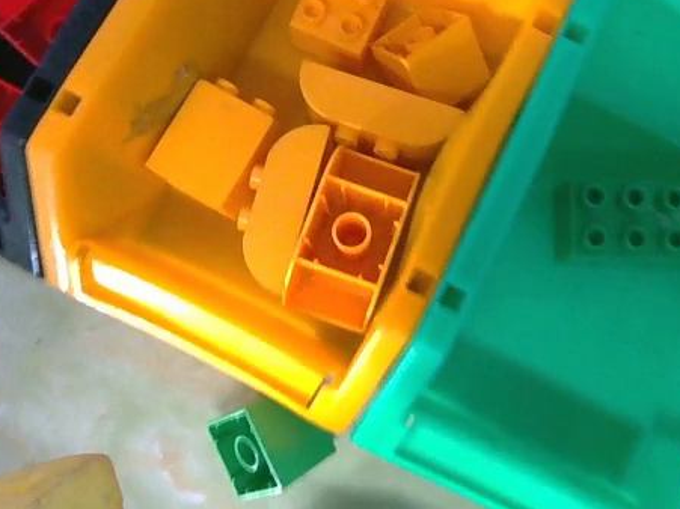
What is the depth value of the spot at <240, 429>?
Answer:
about 0.228 meters
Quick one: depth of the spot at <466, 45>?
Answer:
about 0.219 meters
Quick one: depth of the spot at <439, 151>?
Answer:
about 0.219 meters
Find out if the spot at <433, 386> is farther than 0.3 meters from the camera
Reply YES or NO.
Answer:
NO
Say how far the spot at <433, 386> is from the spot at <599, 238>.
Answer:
about 0.088 meters
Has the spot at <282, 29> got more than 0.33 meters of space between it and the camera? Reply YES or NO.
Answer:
NO
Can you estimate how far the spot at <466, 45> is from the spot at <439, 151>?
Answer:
about 0.042 meters
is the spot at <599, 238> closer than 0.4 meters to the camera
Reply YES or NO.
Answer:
YES
